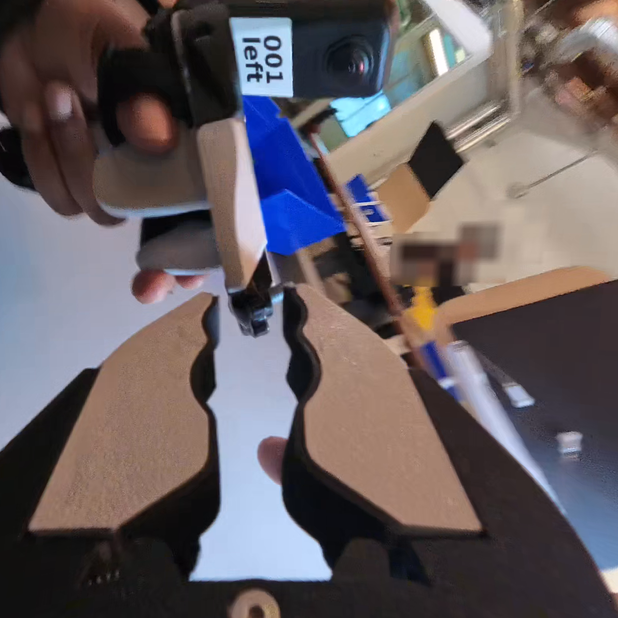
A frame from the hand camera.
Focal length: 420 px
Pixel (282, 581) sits 2.0 inches from the camera.
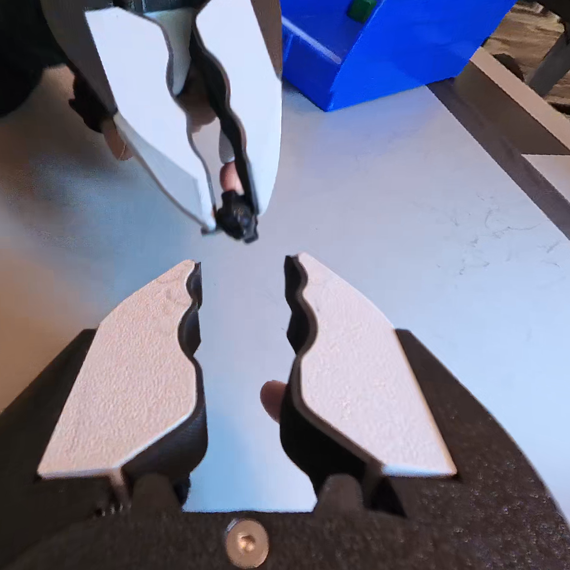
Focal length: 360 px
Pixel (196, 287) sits 4.8 inches from the camera.
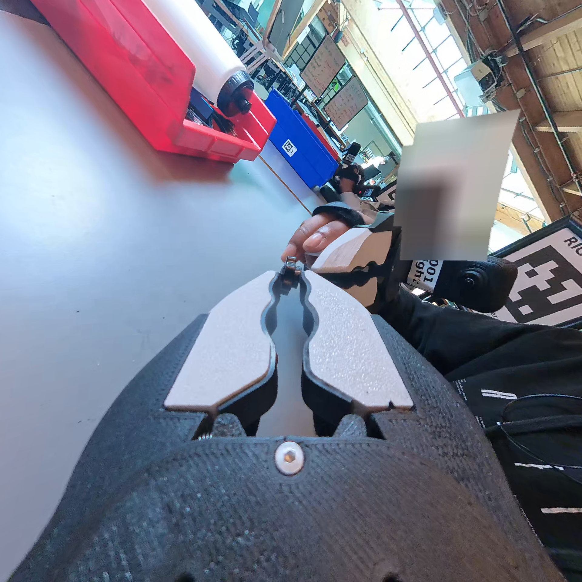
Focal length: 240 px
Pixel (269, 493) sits 1.8 inches from the camera.
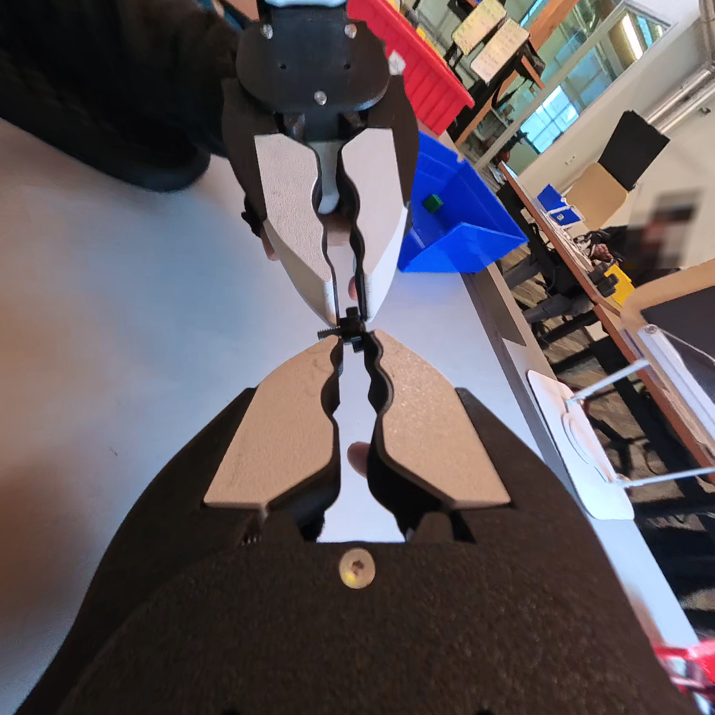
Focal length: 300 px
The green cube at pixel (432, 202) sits 23.8 inches from the camera.
